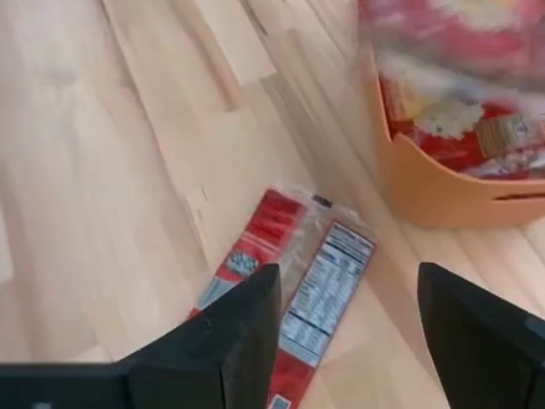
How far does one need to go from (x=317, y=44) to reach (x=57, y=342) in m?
0.36

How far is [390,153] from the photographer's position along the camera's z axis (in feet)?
0.91

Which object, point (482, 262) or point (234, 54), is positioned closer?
point (482, 262)

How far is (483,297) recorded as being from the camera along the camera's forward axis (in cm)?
7.9

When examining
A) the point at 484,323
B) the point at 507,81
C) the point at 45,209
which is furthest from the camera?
the point at 45,209

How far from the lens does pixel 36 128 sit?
400 millimetres

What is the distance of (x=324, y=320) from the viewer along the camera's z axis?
305 millimetres

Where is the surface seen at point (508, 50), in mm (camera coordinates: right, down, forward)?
(174, -114, 279)

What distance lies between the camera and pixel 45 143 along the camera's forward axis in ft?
1.29

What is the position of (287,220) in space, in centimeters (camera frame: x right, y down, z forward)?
(1.3, 1.4, 34.1)

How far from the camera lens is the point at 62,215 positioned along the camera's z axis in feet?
1.18

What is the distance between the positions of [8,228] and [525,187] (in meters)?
0.40

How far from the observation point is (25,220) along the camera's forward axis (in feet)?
1.18

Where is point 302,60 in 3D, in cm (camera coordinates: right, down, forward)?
(3.2, -15.2, 42.4)

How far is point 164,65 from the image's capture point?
0.43 m

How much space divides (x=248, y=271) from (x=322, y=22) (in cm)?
29.4

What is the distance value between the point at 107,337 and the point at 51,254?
0.09 metres

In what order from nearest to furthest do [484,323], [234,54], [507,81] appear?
[484,323] < [507,81] < [234,54]

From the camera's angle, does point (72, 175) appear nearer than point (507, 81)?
No

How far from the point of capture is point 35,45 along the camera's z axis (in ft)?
1.47

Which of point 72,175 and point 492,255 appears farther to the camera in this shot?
point 72,175

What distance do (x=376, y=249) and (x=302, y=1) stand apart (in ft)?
1.00

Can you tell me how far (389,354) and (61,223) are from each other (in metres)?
0.29
